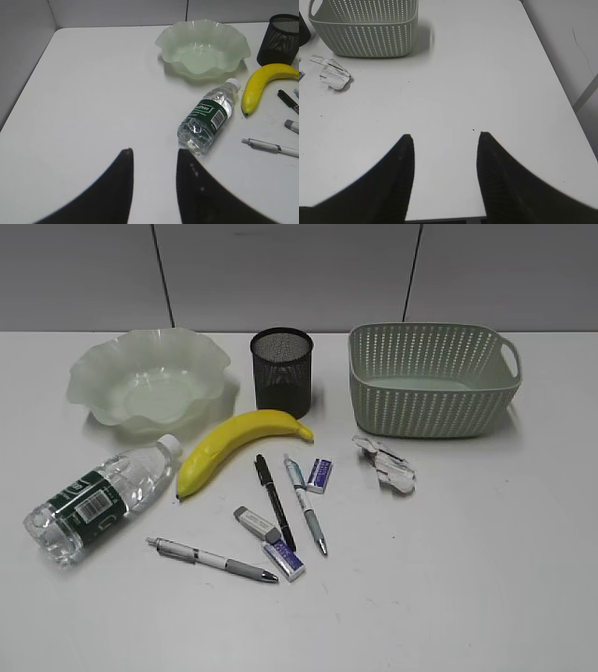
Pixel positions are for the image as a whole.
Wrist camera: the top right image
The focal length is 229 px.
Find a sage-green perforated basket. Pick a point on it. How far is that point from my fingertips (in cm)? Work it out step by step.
Where the fingertips would meet: pixel (447, 151), depth ≈ 12.1 cm
Sage-green perforated basket: pixel (364, 28), depth ≈ 42.2 cm
Forward = object depth - fingertip depth = 42.2 - 12.1 = 30.1 cm
Right of the fingertips ≈ -15.5 cm
Down from the fingertips ≈ -16.3 cm
Distance = sqrt(forward^2 + right^2 + down^2) = sqrt(30.1^2 + (-15.5)^2 + (-16.3)^2) = 37.6 cm
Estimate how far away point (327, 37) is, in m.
0.45
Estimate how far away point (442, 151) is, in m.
0.36
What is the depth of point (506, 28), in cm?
57.9
